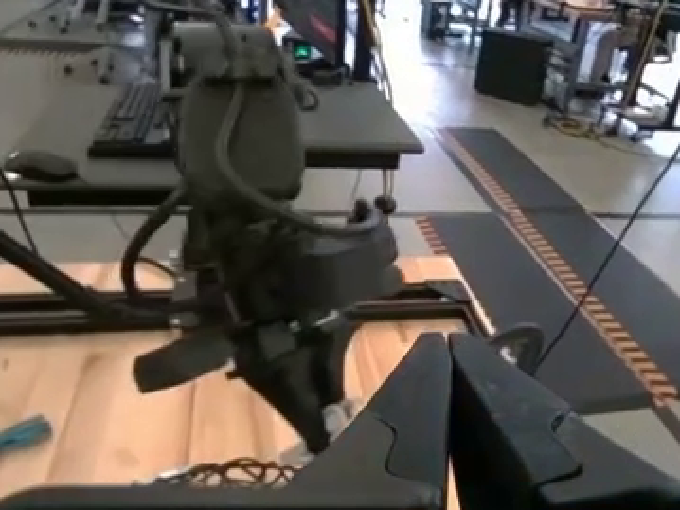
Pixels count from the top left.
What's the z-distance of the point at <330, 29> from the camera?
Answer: 1.10m.
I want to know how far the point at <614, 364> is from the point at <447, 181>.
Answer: 1.73m.
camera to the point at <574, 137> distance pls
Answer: 4.74m.
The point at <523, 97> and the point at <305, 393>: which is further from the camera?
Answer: The point at <523, 97>.
